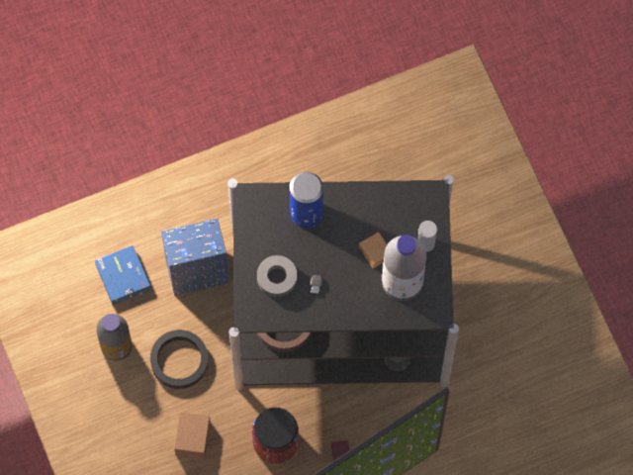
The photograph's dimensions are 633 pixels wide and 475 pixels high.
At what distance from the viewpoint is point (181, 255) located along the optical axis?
458.8 centimetres

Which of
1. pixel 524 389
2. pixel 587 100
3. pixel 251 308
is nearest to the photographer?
pixel 251 308

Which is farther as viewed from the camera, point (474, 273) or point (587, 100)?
point (587, 100)

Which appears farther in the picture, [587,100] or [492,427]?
[587,100]

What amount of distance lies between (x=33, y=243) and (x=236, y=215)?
1.628 ft

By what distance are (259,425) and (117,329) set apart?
0.952 feet

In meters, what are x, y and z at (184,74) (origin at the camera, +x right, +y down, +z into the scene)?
(-0.270, -0.332, 5.538)

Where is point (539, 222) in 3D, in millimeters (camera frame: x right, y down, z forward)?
(394, -27, 4788)

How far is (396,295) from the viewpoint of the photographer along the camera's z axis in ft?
14.359

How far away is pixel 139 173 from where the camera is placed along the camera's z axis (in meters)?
5.470

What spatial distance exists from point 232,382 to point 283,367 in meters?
0.091

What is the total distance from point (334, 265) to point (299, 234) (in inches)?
3.13

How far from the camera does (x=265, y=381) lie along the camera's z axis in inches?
184.49

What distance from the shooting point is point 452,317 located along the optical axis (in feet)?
14.404

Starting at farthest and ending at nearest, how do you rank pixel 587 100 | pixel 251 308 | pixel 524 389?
1. pixel 587 100
2. pixel 524 389
3. pixel 251 308

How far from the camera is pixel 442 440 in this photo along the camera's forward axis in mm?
4663

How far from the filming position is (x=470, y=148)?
4832 mm

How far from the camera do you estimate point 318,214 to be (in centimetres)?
439.4

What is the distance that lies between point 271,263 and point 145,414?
1.449ft

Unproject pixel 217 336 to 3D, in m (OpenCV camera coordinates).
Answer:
(-0.173, 0.173, 4.721)

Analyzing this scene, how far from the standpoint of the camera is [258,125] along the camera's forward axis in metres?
5.503

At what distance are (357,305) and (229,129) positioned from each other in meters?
1.177
